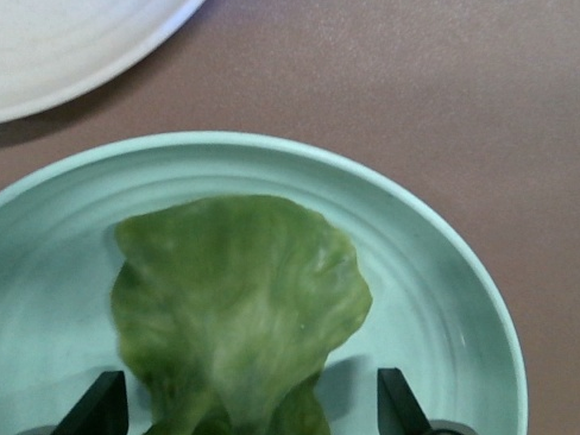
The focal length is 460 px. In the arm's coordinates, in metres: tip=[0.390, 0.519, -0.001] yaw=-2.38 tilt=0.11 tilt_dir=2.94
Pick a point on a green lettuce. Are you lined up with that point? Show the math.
Green lettuce: pixel (239, 298)
Spot straight below the gripper: (253, 378)
Error right in the image: about -0.003 m
Error up in the image: about 0.040 m
Image right, in the arm's axes = (cos(yaw), sin(yaw)) = (cos(-2.38), sin(-2.38)) = (-0.724, -0.690)
Image up, in the arm's axes = (-sin(yaw), cos(yaw)) = (0.690, -0.724)
Move = error right * image right + error up * image up = -0.003 * (-0.724, -0.690) + 0.040 * (0.690, -0.724) = (0.030, -0.027) m
Goal = tip + move = (0.390, 0.519) + (0.030, -0.027) = (0.420, 0.492) m
Distance to move = sqrt(0.030^2 + (-0.027)^2) = 0.040 m
Lined up (within 0.02 m)? 0.040 >= 0.02, so no
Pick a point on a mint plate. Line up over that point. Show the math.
Mint plate: pixel (465, 281)
Spot straight below the gripper: (253, 378)
Error right in the image: about 0.072 m
Error up in the image: about 0.038 m
Image right, in the arm's axes = (cos(yaw), sin(yaw)) = (cos(-2.38), sin(-2.38)) = (-0.724, -0.690)
Image up, in the arm's axes = (-sin(yaw), cos(yaw)) = (0.690, -0.724)
Move = error right * image right + error up * image up = 0.072 * (-0.724, -0.690) + 0.038 * (0.690, -0.724) = (-0.026, -0.077) m
Goal = tip + move = (0.390, 0.519) + (-0.026, -0.077) = (0.364, 0.442) m
Distance to move = sqrt((-0.026)^2 + (-0.077)^2) = 0.081 m
Lined up before moving (within 0.02 m)? 0.081 >= 0.02, so no
